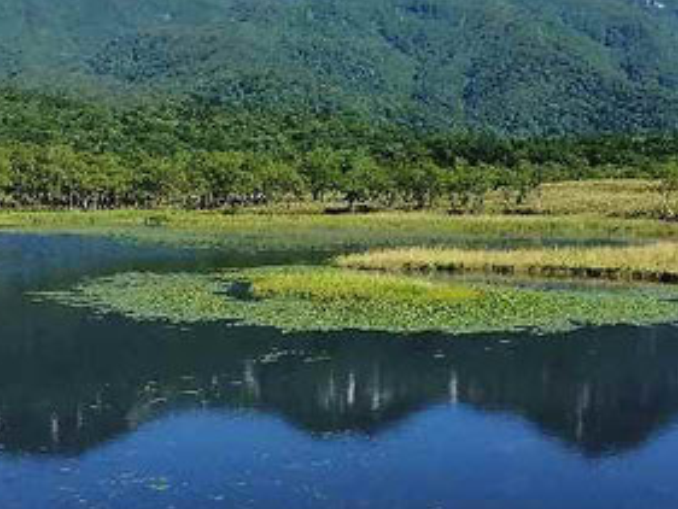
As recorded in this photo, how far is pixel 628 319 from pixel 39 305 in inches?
1291

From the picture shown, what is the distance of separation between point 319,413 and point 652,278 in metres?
44.3

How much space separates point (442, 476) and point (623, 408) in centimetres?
1134

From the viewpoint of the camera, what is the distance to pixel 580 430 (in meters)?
37.7

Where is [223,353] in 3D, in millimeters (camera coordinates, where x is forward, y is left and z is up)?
(48770, 5150, -4419)

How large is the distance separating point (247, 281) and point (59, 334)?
69.9ft

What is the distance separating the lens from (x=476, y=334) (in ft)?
179

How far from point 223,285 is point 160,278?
19.6 ft

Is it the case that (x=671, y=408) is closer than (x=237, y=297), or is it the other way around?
(x=671, y=408)

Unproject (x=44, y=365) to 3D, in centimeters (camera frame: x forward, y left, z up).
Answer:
(4674, 1255, -475)

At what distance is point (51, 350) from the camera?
49843mm

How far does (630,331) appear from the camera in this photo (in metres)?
55.5

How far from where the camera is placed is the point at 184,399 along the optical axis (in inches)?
1599

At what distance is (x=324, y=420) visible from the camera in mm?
38062

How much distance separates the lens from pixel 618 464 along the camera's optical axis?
33.8 m

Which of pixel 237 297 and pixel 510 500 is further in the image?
pixel 237 297

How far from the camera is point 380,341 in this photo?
5221cm

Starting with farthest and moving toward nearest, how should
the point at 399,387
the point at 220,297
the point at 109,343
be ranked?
the point at 220,297 > the point at 109,343 > the point at 399,387

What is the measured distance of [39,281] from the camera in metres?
74.2

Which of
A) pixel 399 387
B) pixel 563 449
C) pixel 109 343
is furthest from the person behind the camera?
pixel 109 343

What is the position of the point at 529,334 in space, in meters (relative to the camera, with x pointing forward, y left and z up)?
(54.27, -9.44, -3.96)

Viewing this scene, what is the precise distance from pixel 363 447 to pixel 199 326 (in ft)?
71.4

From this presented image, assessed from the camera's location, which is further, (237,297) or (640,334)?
(237,297)
